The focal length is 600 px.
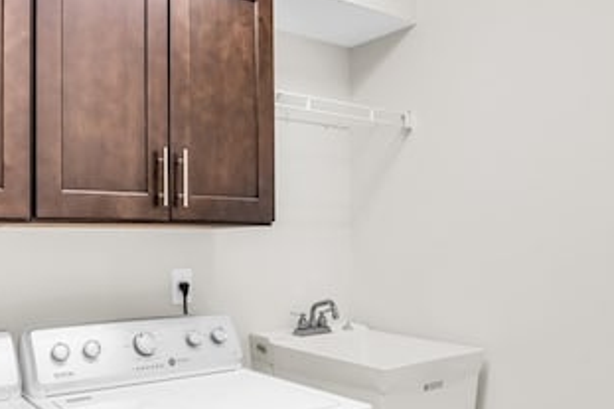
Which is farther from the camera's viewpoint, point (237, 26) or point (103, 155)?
point (237, 26)

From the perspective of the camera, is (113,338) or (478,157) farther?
(478,157)

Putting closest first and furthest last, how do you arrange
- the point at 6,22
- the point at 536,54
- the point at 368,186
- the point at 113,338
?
1. the point at 6,22
2. the point at 113,338
3. the point at 536,54
4. the point at 368,186

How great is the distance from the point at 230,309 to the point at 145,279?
16.0 inches

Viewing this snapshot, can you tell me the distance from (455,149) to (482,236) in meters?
0.35

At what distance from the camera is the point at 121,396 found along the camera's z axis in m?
1.57

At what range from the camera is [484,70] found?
7.83ft

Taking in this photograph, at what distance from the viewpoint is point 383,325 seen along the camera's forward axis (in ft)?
8.67

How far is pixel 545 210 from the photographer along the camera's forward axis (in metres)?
2.19

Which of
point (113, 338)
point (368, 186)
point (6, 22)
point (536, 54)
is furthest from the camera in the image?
point (368, 186)

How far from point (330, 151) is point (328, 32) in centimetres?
49

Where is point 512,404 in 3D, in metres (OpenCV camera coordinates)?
(0.69, 0.70, 2.24)

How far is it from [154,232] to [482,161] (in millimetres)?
1213

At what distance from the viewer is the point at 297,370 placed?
7.14ft

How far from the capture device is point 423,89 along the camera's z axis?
2.57 meters

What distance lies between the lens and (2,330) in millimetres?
1643

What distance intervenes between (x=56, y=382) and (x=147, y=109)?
0.80 meters

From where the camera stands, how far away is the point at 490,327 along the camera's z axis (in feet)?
7.59

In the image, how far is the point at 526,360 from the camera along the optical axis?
221 centimetres

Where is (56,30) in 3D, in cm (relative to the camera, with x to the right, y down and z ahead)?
(-64, -44, 147)

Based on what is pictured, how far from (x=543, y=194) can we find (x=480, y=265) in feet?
1.08

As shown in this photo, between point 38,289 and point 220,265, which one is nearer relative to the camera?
point 38,289

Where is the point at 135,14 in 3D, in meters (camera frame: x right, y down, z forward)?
(-0.48, -0.52, 1.64)
